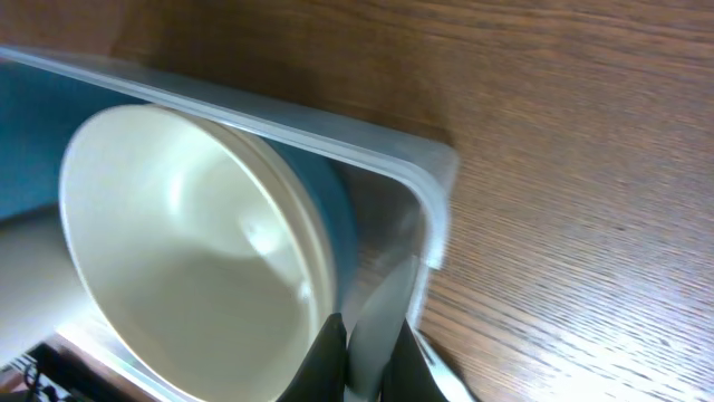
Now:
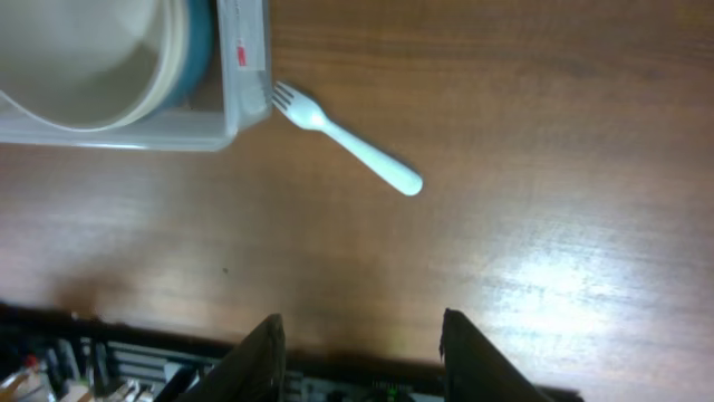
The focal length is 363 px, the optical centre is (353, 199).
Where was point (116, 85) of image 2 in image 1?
[224, 298]
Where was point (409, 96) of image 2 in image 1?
out of view
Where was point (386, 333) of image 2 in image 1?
out of view
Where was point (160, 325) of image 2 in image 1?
out of view
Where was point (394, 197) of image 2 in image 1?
out of view
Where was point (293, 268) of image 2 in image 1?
out of view
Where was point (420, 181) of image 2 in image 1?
out of view
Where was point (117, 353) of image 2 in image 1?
out of view
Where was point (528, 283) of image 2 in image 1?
out of view
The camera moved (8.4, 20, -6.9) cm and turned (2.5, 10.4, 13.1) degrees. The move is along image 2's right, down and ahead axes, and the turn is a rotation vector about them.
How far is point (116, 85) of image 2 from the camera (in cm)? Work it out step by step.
In image 1: (224, 298)
Lens distortion: small
With the camera's turn undone = (224, 298) rotated by (-2.5, -10.4, -13.1) degrees = (173, 361)
Disparity in y = 361 - 85 = 276 px
Pixels from centre = 361 - 199 = 162 px
Depth = (focal length · move down - pixels from centre · move ahead) / disparity = (363 · 20 - 162 · (-6.9)) / 276 = (7260 - (-1117.8)) / 276 = 8377.8 / 276 = 30.4 cm
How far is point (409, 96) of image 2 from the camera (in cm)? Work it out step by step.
In image 1: out of view, so can't triangulate
Estimated depth ≈ 30.8 cm
